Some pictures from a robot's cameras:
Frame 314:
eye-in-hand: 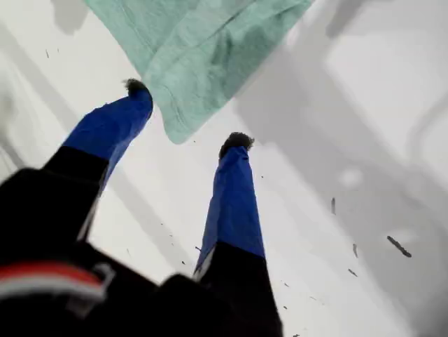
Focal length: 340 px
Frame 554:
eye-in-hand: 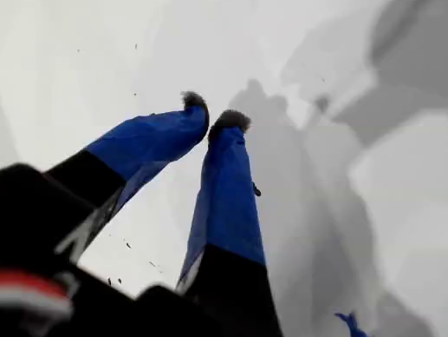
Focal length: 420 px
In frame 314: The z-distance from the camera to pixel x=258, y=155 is two hundred twenty millimetres.
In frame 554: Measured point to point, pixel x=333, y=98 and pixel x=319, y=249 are sixty-two millimetres apart.
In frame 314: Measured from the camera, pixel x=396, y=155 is one hundred seventy-eight millimetres away.
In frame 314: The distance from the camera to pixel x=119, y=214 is three hundred sixty-five millimetres.
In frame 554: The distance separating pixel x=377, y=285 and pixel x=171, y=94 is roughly one hundred twenty-four millimetres.
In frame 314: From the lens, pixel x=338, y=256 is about two hundred eighteen millimetres away.
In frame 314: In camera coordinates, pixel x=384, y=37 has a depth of one hundred sixty-one millimetres.
